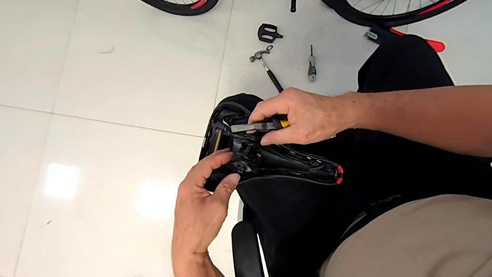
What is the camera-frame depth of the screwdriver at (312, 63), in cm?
98.8
